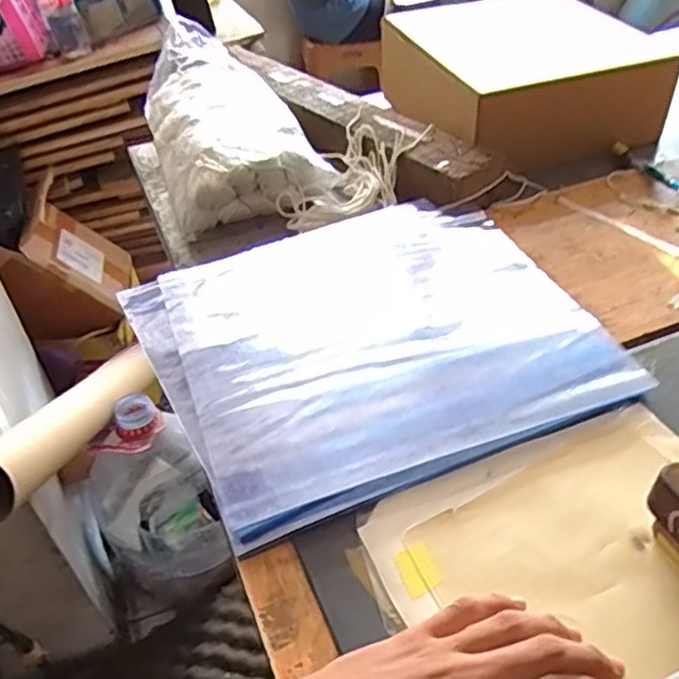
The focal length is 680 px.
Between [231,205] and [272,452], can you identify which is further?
[231,205]

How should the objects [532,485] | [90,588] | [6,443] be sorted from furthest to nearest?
[90,588], [6,443], [532,485]

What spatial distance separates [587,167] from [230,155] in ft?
1.352

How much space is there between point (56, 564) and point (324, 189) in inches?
29.59

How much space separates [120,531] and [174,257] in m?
0.707

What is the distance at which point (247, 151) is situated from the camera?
0.706 meters

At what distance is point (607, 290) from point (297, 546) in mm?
356

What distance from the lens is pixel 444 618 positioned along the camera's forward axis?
0.343 meters

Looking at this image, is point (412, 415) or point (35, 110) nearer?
point (412, 415)

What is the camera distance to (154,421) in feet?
3.619

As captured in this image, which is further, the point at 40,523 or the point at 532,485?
the point at 40,523

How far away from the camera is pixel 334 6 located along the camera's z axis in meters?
2.485

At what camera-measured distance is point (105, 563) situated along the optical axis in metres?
1.387

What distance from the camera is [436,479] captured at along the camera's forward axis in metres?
0.438

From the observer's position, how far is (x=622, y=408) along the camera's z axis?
0.475 metres

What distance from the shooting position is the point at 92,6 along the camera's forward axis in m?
1.496

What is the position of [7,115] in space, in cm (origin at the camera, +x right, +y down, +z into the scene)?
(-66.9, -45.1, 142.7)

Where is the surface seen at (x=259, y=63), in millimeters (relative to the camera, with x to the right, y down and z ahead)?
(-109, -379, 958)

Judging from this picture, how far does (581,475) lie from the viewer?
0.430 metres

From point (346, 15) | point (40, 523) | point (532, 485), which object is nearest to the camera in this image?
point (532, 485)

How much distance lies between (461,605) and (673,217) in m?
0.492

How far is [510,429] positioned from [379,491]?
9.9 cm

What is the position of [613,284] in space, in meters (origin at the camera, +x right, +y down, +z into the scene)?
(0.243, -0.048, 0.593)
